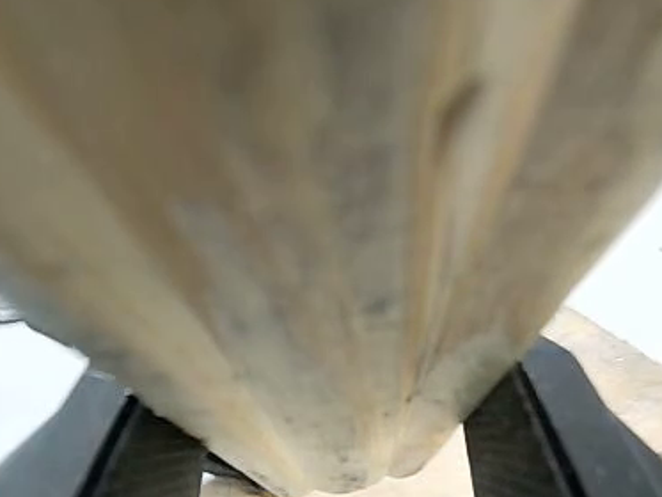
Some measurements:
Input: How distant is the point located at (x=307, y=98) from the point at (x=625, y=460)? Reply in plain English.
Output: My estimate is 5.2 centimetres.
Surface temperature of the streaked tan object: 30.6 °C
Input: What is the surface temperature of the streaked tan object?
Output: Its surface temperature is 30.6 °C.
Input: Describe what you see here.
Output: A ridged, streaky tan and grey object fills most of the view, with dark gripper fingers at the lower left and lower right and patches of white and tan behind it.
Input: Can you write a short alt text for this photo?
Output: A blurry close-up of a tan and grey streaked object between two dark gripper fingers.
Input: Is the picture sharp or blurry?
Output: It is quite blurry, especially across the upper part, while the corners showing the background are very bright.
